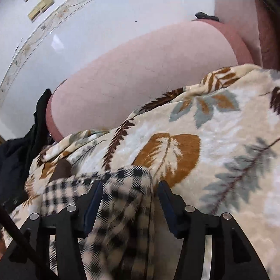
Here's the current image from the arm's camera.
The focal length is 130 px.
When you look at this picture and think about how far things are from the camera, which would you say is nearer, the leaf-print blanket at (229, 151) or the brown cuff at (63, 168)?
The leaf-print blanket
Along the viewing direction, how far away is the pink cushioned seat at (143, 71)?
31.8 cm
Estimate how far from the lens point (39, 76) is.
52.4 cm
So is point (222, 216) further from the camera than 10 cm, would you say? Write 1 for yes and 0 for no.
0
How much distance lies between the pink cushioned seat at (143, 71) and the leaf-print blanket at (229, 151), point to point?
27.8 cm
